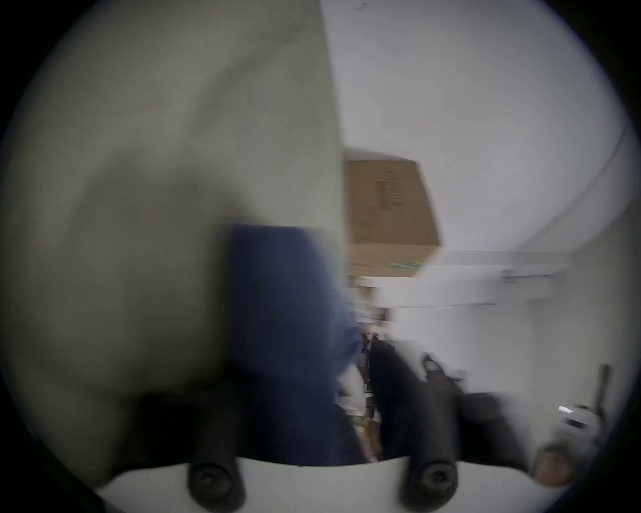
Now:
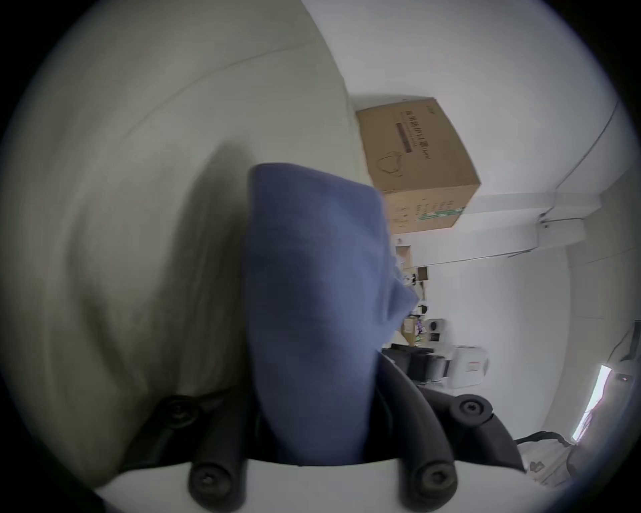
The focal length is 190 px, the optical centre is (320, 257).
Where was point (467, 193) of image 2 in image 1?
[431, 252]
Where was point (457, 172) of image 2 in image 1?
[423, 232]
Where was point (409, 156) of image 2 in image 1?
[384, 213]
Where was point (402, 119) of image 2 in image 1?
[384, 177]
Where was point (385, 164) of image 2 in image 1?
[362, 217]
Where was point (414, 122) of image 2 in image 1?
[394, 182]
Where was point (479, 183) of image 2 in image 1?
[442, 245]
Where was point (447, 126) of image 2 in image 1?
[423, 190]
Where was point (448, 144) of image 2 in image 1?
[420, 206]
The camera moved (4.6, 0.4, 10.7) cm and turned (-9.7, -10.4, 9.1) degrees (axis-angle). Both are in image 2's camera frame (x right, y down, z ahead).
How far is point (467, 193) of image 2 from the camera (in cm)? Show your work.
In image 1: (431, 252)
Lens distortion: too large to triangulate
Depth ≈ 64.4 cm
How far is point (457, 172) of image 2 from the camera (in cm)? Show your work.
In image 1: (423, 232)
Lens distortion: too large to triangulate
Depth ≈ 60.6 cm
